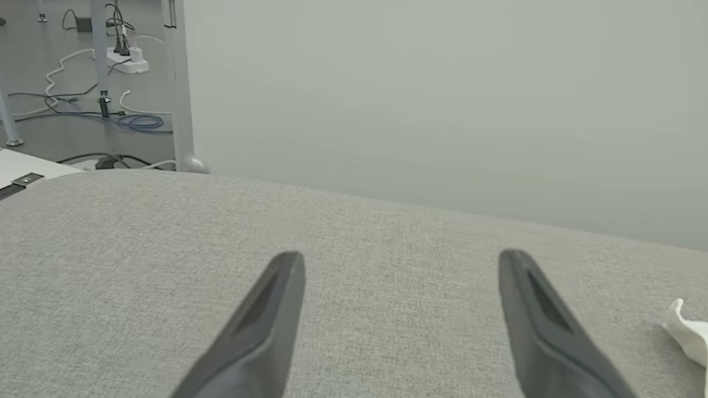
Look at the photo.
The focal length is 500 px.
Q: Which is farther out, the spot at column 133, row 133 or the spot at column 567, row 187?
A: The spot at column 133, row 133
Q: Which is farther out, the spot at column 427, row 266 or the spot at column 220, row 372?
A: The spot at column 427, row 266
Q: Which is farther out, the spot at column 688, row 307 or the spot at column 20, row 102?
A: The spot at column 20, row 102
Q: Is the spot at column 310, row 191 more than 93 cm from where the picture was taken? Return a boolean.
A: False
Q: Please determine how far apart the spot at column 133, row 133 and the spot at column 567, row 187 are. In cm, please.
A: 116.3 cm
